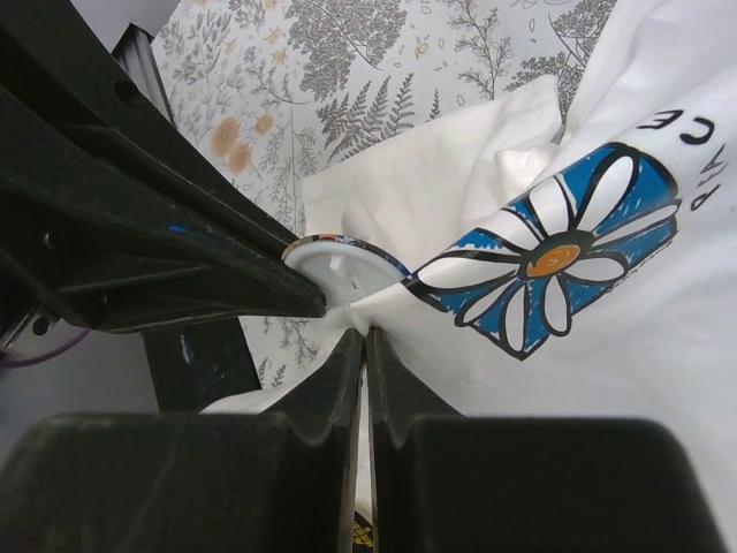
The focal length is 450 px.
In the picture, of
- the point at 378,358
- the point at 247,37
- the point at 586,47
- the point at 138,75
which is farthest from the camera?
the point at 138,75

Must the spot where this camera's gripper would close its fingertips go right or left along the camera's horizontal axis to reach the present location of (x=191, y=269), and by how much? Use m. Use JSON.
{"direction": "left", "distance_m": 0.051}

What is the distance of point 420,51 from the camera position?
319mm

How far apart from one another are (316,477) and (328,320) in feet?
0.36

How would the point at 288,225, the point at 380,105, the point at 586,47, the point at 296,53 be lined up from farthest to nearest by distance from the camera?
the point at 296,53 → the point at 288,225 → the point at 380,105 → the point at 586,47

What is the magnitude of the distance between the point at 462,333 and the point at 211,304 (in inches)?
3.28

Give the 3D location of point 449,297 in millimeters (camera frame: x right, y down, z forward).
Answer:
(24, 5, 135)

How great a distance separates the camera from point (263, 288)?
138mm

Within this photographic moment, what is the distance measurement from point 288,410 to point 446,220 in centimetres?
21.3

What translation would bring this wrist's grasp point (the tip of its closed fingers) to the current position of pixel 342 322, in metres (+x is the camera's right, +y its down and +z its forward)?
(-0.007, -0.006, 0.003)

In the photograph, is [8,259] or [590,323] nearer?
[8,259]

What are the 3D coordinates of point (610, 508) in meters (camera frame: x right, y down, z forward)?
(0.017, 0.015, 0.031)

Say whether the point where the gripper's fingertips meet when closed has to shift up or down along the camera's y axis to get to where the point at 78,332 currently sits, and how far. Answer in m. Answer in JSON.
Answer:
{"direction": "down", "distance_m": 0.042}

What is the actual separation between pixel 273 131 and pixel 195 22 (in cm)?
24.6

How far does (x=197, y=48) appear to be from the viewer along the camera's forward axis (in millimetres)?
510

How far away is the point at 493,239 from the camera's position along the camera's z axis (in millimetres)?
127

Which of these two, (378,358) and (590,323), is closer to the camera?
(378,358)

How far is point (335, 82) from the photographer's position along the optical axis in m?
0.36

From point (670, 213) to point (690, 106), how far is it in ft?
0.10

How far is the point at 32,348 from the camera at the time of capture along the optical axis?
14.4 cm

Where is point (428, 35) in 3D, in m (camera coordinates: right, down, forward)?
(0.043, -0.175, 0.318)

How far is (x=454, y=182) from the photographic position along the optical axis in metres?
0.28

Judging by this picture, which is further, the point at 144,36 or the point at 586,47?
the point at 144,36

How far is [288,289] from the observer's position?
137 millimetres

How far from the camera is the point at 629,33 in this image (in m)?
0.23

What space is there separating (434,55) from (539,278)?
23.1cm

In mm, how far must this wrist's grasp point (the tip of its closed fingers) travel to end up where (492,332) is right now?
42
